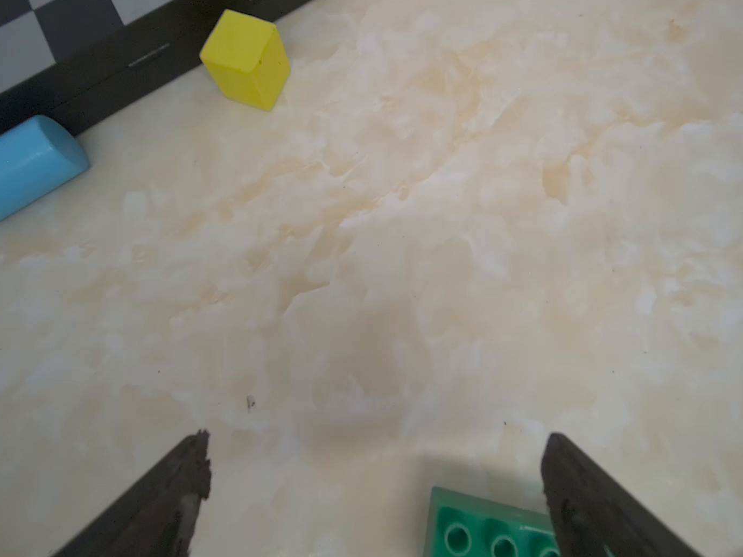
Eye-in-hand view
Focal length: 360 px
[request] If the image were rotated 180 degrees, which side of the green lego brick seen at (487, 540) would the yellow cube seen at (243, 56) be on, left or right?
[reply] Right
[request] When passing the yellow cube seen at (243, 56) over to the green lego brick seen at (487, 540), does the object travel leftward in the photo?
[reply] No
